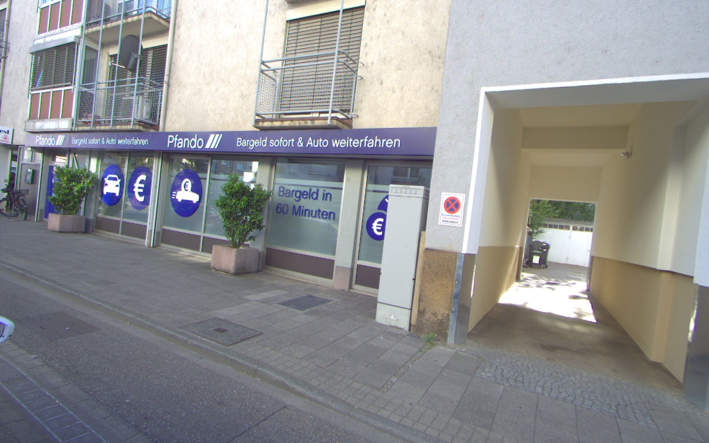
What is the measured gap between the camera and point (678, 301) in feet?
15.3

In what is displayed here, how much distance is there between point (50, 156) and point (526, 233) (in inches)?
683

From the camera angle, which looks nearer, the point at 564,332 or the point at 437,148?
the point at 437,148

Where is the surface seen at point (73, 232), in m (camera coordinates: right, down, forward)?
(-8.32, 0.01, 10.72)

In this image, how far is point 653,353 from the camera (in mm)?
5034

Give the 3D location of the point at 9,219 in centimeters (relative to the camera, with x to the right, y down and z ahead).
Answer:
(-1219, -39, 1279)

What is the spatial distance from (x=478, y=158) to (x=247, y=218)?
491 cm

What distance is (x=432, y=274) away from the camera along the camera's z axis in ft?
15.3

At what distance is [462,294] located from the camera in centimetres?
453

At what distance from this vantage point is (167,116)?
9575 millimetres

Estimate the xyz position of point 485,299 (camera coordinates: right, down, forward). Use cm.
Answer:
(220, 111, 622)

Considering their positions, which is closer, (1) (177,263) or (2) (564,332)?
(2) (564,332)

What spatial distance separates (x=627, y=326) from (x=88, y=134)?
14.0 metres

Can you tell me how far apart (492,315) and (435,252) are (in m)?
2.83

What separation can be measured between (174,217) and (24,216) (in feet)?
24.2

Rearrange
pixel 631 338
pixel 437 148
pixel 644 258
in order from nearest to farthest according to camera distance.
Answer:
pixel 437 148, pixel 644 258, pixel 631 338

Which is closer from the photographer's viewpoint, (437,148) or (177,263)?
(437,148)

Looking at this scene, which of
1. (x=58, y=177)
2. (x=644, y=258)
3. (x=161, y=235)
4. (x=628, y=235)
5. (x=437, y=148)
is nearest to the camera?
(x=437, y=148)

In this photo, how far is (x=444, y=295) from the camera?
4.61 meters

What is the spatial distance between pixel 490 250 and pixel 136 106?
9319mm

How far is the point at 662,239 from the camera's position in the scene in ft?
16.1

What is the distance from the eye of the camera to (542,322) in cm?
651

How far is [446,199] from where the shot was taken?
15.3 ft
